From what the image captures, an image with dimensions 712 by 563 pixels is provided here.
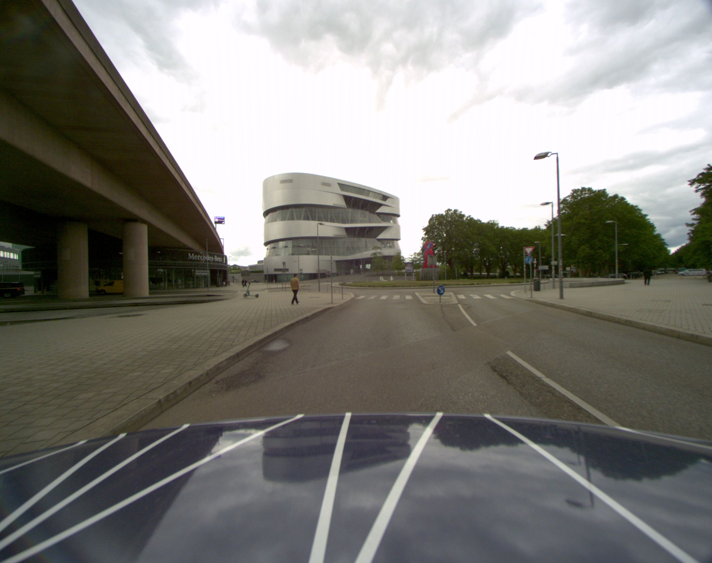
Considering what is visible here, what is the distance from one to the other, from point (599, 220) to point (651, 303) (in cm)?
6351

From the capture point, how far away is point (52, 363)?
15.6 ft

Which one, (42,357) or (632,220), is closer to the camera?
(42,357)

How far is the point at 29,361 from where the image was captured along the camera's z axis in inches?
192

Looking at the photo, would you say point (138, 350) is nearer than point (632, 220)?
Yes

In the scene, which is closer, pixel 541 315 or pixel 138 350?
pixel 138 350

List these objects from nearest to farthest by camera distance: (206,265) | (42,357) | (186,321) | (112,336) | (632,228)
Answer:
(42,357) → (112,336) → (186,321) → (206,265) → (632,228)

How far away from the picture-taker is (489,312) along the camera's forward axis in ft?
36.4

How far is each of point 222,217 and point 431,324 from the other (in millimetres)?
60886

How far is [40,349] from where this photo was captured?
5.65 metres

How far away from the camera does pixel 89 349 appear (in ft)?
18.7

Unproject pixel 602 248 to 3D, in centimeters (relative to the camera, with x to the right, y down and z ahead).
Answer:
(5195, -701, 5838)

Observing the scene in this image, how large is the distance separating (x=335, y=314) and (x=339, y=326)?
10.6 feet

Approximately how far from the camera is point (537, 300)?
587 inches

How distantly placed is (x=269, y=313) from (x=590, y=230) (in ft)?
244

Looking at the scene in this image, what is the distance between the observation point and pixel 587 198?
6093 cm

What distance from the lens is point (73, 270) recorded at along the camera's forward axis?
24048mm

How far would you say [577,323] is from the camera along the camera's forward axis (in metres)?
8.22

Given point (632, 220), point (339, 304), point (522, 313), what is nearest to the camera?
point (522, 313)

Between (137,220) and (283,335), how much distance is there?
91.8 ft

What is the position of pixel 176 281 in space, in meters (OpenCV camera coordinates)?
(-39.66, -0.08, 58.38)

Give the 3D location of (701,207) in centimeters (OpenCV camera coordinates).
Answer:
(3901, -841, 3155)

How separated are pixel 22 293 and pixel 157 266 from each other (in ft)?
50.2
